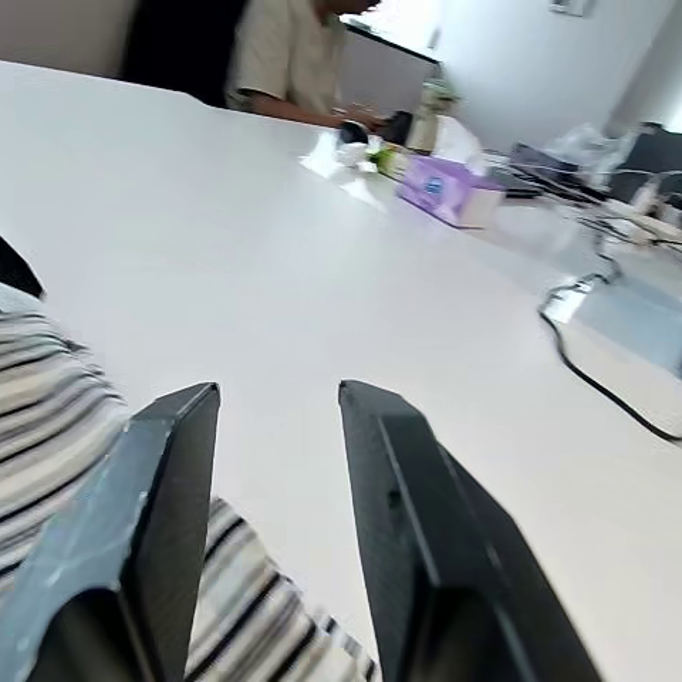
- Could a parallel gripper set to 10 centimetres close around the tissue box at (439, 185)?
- yep
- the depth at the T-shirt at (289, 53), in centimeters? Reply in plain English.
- Roughly 115.4 centimetres from the viewpoint.
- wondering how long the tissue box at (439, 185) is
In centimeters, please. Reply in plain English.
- Roughly 15.3 centimetres at its longest.
